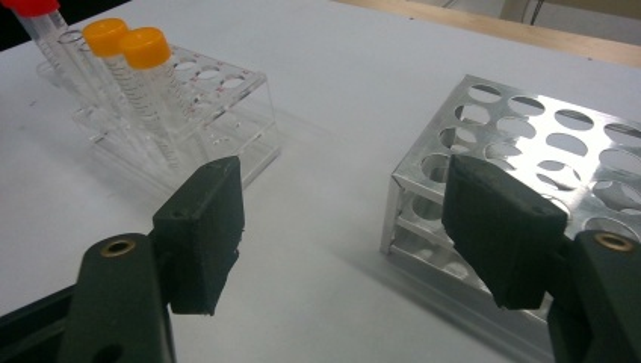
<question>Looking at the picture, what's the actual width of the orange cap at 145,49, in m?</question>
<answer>approx. 0.020 m</answer>
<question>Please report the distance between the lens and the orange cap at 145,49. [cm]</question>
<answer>approx. 15.0 cm</answer>
